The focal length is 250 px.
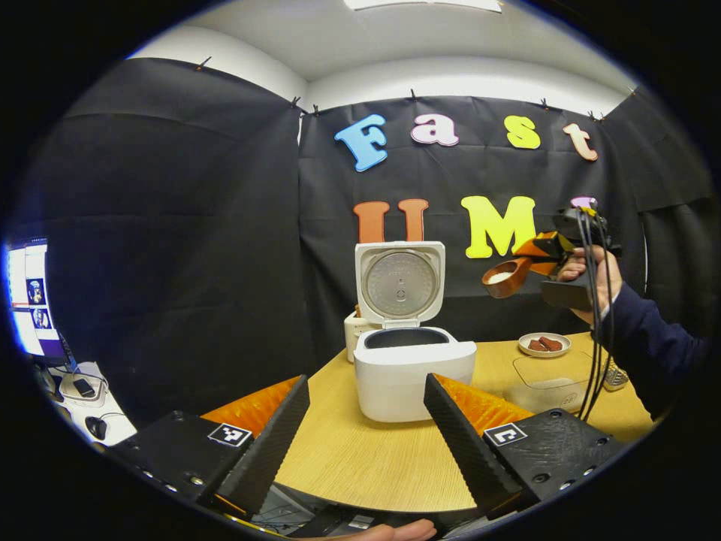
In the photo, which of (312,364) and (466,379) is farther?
(312,364)

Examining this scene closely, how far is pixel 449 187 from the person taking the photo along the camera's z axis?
91.8 centimetres

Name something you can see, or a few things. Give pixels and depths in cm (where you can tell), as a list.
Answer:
- monitor [28, 296]
- pale chopstick holder [354, 334]
- clear container [548, 379]
- white rice cooker [413, 368]: 33.9 cm
- wooden spoon [507, 276]
- wooden table [376, 458]

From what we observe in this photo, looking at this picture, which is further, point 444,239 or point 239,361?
point 444,239

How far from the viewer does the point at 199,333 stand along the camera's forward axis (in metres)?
0.620

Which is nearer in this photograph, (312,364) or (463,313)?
(463,313)

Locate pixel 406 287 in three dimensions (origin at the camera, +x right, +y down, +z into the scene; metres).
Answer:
(0.115, 0.048, 0.589)

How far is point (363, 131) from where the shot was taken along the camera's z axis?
99.2 cm

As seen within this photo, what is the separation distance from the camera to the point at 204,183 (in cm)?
63.7

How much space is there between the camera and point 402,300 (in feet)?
1.954

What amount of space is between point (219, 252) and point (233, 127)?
57.7 cm

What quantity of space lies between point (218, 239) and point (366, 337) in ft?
1.976

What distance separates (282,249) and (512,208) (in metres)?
0.990

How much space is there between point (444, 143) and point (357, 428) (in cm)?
120.2

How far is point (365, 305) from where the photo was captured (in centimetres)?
60.4

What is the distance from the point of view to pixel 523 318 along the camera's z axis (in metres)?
0.814

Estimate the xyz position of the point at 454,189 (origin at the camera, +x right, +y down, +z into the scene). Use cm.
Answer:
(39.4, -39.5, 91.4)

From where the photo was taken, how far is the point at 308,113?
1.043 meters
